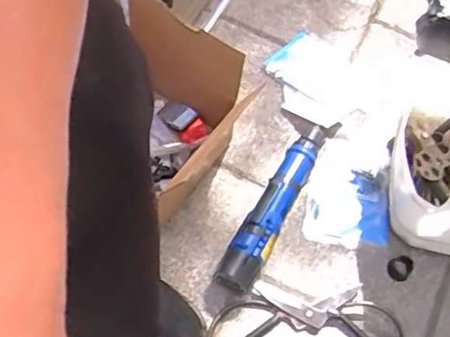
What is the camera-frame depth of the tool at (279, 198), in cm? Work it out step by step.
Edges: (317, 125), (229, 288)
True size across the line of sight ≈ 24.7 cm
Apparent size = √((317 - 229)² + (288 - 125)²) = 185 px
Focal length ≈ 570 px
Distance from the camera = focal length · true size / apparent size = 570 · 24.7 / 185 = 76.1 cm
